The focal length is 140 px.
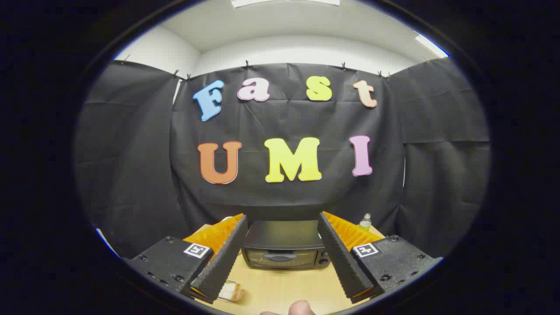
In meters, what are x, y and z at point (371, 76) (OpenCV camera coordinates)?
(0.839, -0.925, 0.906)

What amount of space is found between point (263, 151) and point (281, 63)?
836mm

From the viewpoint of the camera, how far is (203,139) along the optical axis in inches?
33.26

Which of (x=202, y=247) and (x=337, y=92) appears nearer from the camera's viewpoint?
(x=202, y=247)

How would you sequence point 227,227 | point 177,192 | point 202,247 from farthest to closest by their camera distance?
point 177,192 → point 227,227 → point 202,247

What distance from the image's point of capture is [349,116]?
879 mm

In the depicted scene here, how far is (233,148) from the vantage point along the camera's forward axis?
2.770 feet

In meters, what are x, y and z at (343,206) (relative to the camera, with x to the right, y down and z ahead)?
(0.389, 0.346, 0.816)

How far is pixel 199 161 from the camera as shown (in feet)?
2.762

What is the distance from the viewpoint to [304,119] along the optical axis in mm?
879

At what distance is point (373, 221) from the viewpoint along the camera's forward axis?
0.810 metres

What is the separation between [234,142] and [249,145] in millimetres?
101

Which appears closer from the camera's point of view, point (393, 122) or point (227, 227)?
point (227, 227)

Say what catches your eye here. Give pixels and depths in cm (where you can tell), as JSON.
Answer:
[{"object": "wooden table", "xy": [284, 286]}, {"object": "small clear bottle", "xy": [365, 221]}, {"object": "black toaster oven", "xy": [282, 249], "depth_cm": 37.3}]

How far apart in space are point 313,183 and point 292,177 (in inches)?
5.48

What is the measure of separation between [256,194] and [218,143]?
1.463 ft

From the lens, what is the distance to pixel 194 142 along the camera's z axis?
2.760 feet

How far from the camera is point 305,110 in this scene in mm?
879
